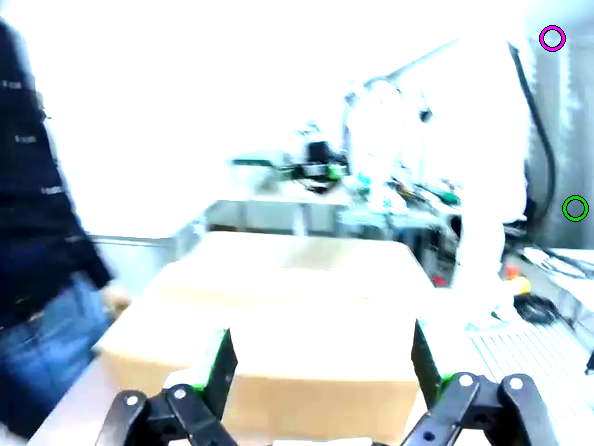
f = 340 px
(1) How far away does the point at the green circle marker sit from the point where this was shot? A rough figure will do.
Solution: 2.5 m
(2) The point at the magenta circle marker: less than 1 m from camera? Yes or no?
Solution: no
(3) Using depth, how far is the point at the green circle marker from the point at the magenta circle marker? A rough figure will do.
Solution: 1.7 m
